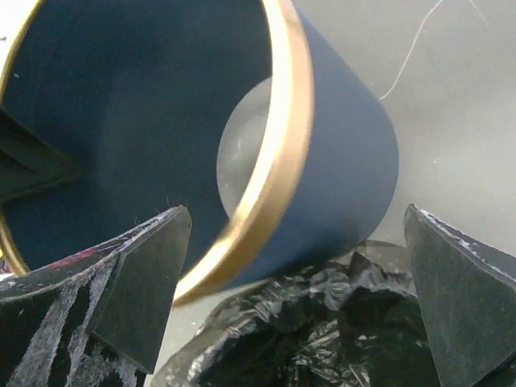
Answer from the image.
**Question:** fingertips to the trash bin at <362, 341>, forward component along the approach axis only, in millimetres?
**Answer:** 11 millimetres

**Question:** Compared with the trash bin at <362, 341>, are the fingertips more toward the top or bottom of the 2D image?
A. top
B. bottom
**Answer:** A.

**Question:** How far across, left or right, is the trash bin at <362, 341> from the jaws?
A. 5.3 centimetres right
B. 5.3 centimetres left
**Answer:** A.

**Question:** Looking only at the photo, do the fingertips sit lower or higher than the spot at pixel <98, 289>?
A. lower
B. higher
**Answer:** B.

